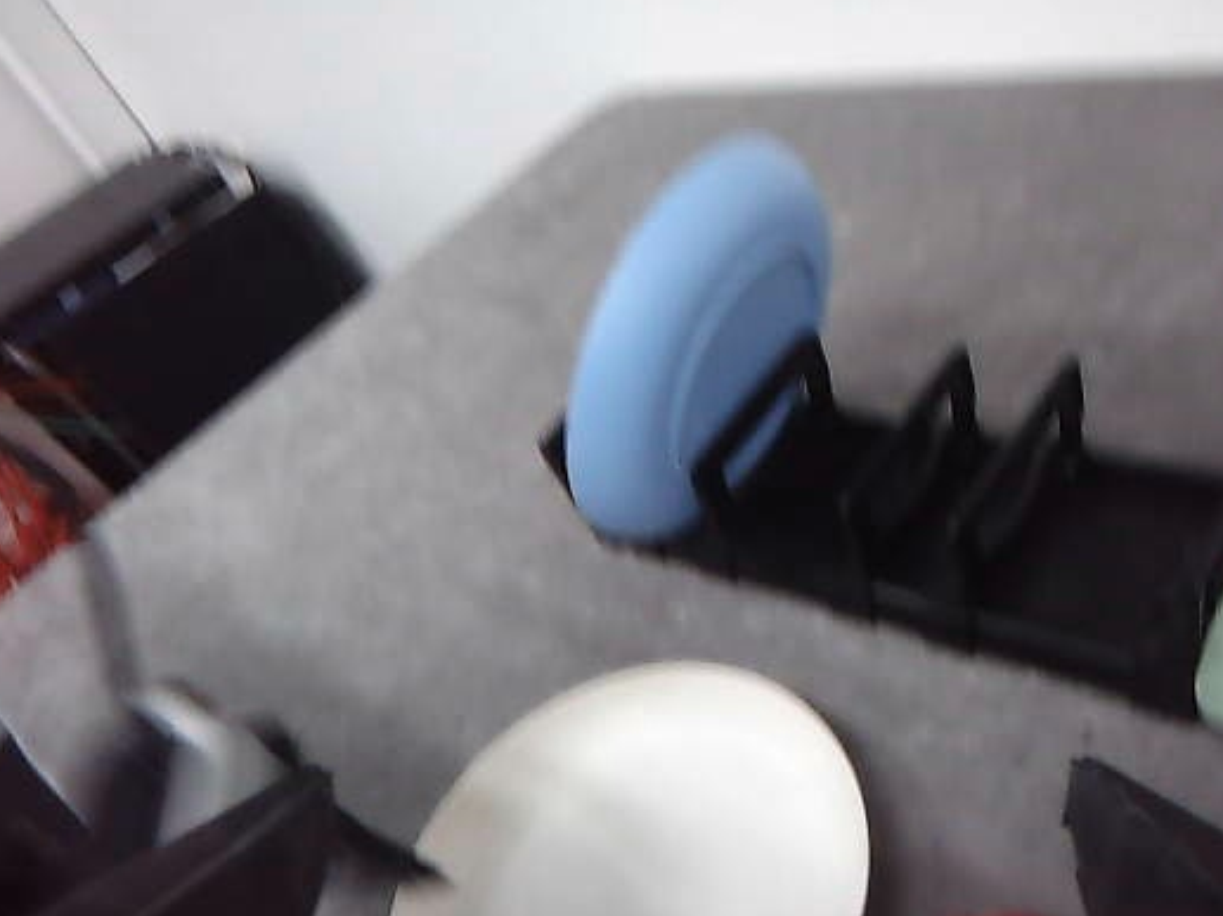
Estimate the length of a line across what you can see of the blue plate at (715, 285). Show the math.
True size ≈ 18.0 cm
Opposite edges: (579, 507), (799, 164)
Size in the image = √((799 - 579)² + (507 - 164)²) = 407 px
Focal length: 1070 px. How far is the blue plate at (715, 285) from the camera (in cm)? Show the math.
Distance from the camera = focal length × true size / size in the image = 1070 × 18.0 / 407 = 47.3 cm
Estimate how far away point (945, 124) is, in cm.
77.9
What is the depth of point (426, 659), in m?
0.58
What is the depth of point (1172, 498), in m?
0.46
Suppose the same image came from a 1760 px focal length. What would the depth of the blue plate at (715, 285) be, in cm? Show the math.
Distance from the camera = focal length × true size / size in the image = 1760 × 18.0 / 407 = 77.8 cm
